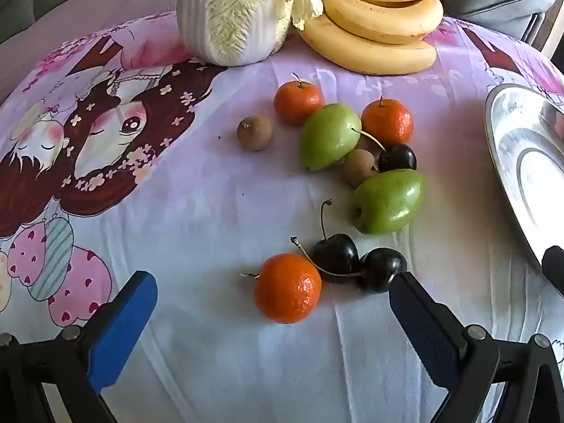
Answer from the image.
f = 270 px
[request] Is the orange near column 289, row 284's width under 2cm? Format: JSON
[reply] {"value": false}
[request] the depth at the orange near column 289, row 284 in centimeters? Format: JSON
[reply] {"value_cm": 12.7}
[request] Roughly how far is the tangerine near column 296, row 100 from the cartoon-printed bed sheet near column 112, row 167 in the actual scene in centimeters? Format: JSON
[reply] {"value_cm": 16.3}
